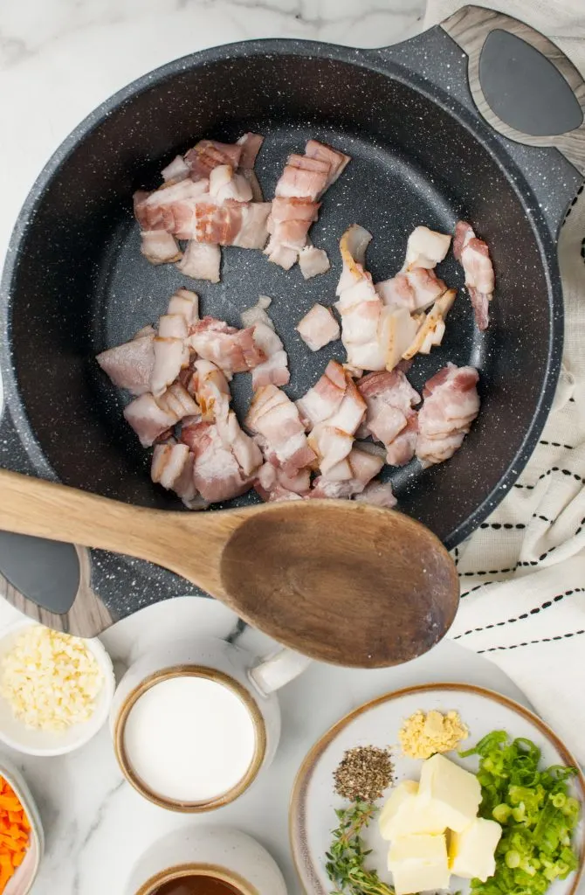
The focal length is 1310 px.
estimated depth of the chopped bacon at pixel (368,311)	67.2 cm
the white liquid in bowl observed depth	68.6 cm
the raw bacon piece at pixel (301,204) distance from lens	67.5 cm
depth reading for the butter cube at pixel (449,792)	68.4 cm
